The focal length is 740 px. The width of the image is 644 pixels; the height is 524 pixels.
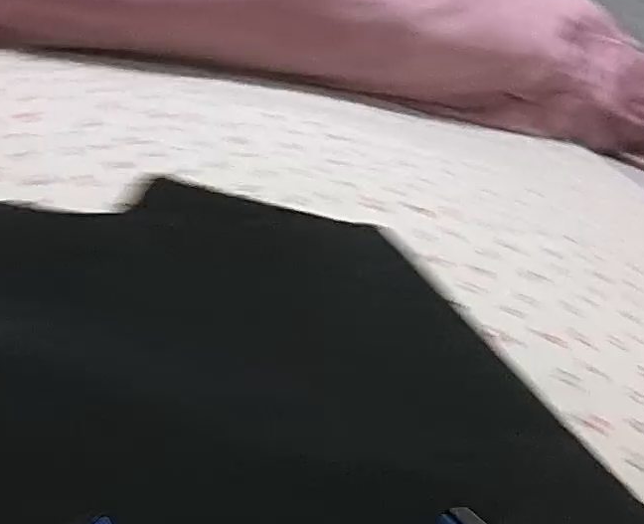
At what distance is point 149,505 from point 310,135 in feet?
1.406

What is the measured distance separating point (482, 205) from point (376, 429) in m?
0.340

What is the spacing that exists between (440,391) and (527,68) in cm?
68.8

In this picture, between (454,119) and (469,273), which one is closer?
(469,273)

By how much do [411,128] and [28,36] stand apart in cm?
37.4

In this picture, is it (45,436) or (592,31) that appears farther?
(592,31)

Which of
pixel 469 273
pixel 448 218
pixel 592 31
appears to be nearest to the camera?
pixel 469 273

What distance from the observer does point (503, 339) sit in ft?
1.182

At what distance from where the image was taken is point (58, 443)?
0.645 feet

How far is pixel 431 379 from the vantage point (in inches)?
11.45

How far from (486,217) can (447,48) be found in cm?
33.0

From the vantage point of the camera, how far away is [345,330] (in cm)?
30.1

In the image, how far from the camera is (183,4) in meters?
0.619

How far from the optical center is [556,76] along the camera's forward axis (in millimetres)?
910

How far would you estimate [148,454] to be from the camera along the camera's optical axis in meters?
0.204

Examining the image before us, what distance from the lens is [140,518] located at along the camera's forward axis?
0.183 metres

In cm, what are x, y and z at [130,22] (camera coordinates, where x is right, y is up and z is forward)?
(-16.4, 21.3, 60.6)

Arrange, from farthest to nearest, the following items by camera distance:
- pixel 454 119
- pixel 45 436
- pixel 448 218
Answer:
pixel 454 119
pixel 448 218
pixel 45 436

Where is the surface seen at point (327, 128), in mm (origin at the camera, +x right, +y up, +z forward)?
(5, 112, 611)

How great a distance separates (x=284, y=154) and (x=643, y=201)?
20.04 inches

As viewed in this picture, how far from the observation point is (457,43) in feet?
2.612

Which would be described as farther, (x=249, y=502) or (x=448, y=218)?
(x=448, y=218)

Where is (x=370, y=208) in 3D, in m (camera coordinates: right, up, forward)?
(0.031, 0.034, 0.464)
